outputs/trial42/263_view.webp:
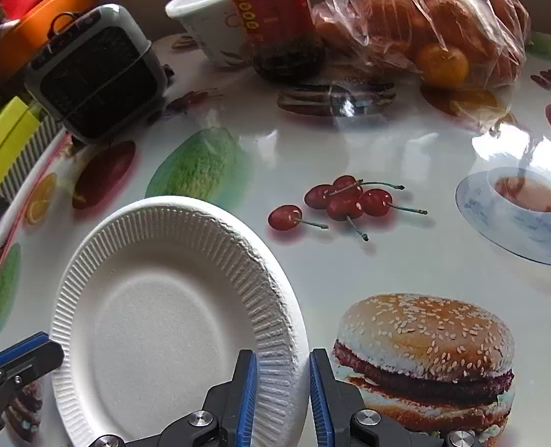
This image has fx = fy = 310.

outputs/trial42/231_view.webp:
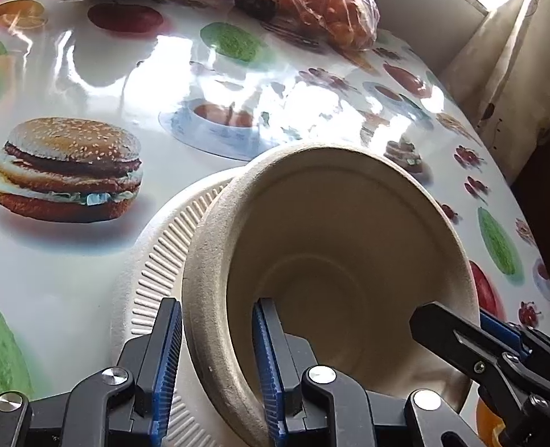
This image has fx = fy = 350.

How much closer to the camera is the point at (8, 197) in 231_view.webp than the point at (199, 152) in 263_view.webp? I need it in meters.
0.080 m.
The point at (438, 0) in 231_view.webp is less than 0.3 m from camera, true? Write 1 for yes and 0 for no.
0
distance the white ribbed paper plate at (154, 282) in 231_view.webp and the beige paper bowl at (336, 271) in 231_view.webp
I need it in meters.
0.087 m.
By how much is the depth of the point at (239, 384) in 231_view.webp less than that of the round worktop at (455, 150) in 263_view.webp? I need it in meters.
0.083 m.
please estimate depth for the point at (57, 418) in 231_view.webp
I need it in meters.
0.056 m.
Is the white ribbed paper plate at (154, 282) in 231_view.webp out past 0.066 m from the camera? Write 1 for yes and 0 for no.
1
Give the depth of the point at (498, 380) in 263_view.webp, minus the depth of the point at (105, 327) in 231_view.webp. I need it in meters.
-0.042 m.
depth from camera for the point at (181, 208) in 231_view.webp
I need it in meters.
0.156 m.
